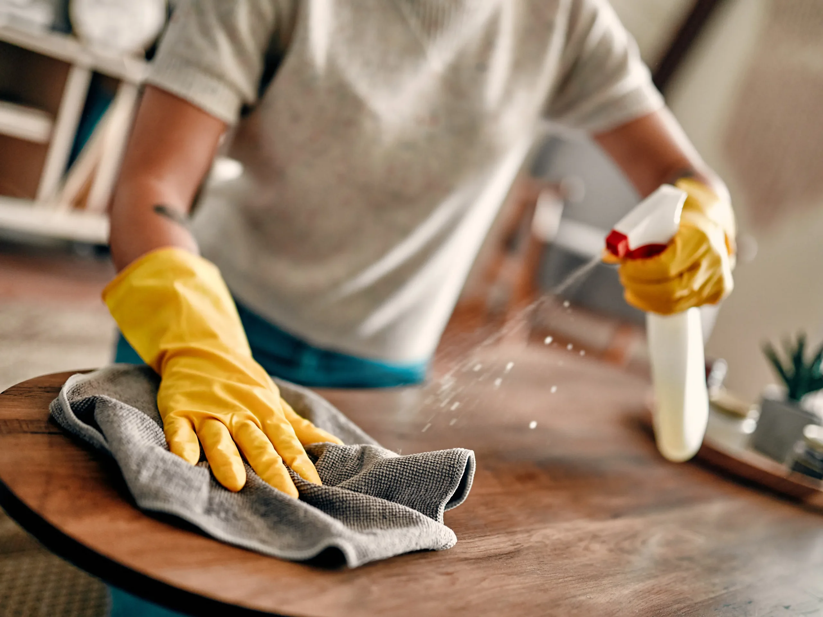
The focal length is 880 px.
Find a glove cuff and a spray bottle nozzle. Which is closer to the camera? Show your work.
Glove cuff: pixel (175, 307), depth ≈ 76.5 cm
Spray bottle nozzle: pixel (648, 225), depth ≈ 84.3 cm
Depths: 76.5 < 84.3
Answer: glove cuff
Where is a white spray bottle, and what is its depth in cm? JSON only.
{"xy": [667, 332], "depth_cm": 88.7}
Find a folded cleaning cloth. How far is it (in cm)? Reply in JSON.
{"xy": [261, 513], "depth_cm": 61.4}
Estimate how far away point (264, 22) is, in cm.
91.5
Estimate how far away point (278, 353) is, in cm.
102.9
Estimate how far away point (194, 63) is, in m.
0.867
